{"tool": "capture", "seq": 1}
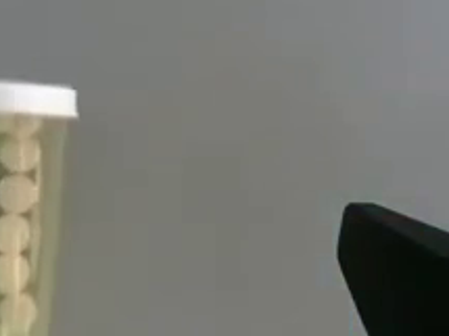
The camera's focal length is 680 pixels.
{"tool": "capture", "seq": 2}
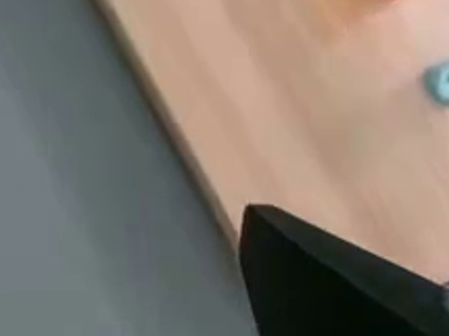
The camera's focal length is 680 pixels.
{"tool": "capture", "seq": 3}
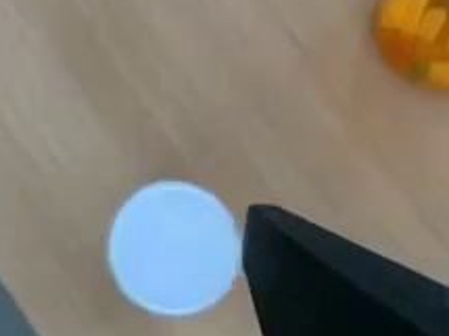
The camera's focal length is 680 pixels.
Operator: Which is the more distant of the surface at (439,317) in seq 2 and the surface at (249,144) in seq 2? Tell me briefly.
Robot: The surface at (249,144) in seq 2 is deeper.
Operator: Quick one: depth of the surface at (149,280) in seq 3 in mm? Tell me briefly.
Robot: 133 mm or so.
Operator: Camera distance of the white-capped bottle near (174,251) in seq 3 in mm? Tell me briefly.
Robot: The depth is 135 mm.
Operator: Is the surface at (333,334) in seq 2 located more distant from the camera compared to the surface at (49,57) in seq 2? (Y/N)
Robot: N
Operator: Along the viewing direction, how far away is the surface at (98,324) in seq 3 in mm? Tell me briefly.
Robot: Approximately 198 mm.
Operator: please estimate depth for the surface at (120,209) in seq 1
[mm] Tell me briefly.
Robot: Around 169 mm.
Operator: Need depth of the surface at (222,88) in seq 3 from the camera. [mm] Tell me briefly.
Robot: Approximately 205 mm.
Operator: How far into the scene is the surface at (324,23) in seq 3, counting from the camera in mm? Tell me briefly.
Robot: 209 mm.
